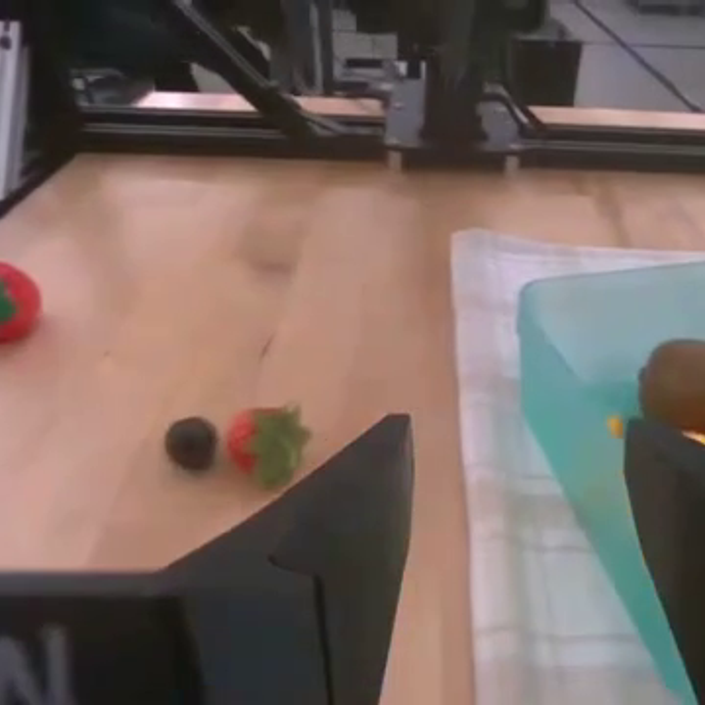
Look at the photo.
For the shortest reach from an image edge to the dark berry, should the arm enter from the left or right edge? left
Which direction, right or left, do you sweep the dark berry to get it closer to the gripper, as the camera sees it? right
